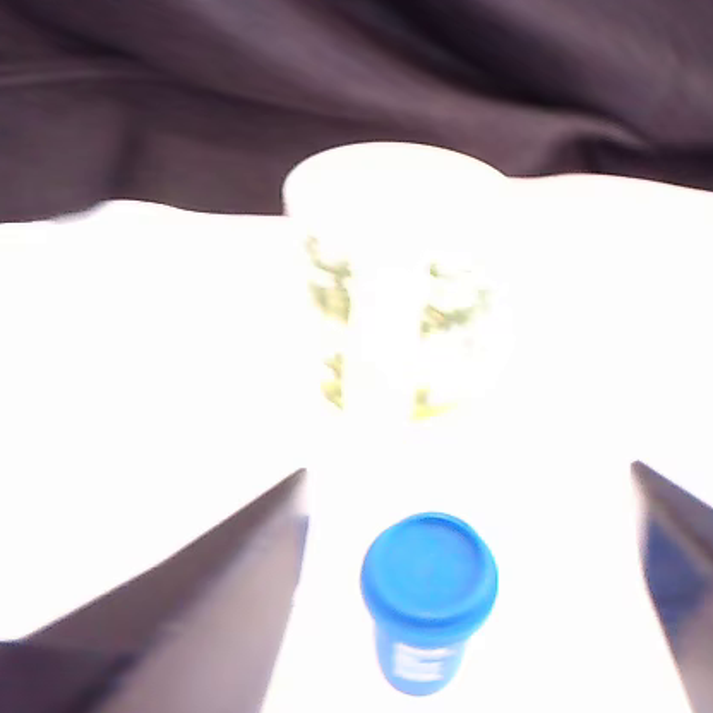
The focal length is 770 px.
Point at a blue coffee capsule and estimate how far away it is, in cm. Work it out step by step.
Location: (427, 599)
Edges: (373, 617), (497, 586)
Apparent size = √((497 − 373)² + (617 − 586)²) = 128 px
Real size ≈ 2.7 cm
Distance from the camera = focal length × real size / apparent size = 770 × 2.7 / 128 = 16.2 cm
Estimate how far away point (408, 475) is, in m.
0.27
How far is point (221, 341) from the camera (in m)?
0.33
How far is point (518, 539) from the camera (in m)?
0.25
